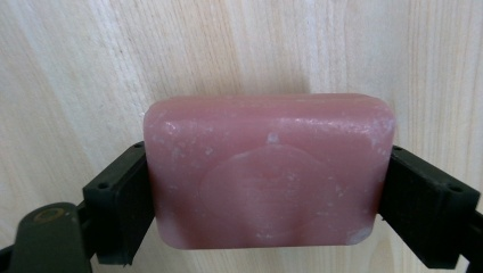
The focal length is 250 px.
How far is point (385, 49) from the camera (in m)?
0.111
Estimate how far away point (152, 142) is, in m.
0.073
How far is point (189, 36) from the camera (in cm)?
10.4
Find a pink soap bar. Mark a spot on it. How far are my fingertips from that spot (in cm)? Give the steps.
Where the fingertips would meet: at (260, 150), depth ≈ 11.2 cm
Pink soap bar: at (267, 163), depth ≈ 7.4 cm
Forward = object depth - fingertip depth = 7.4 - 11.2 = -3.8 cm
Right of the fingertips ≈ -0.1 cm
Down from the fingertips ≈ 0.1 cm
Total distance = sqrt(forward^2 + right^2 + down^2) = sqrt((-3.8)^2 + (-0.1)^2 + 0.1^2) = 3.8 cm
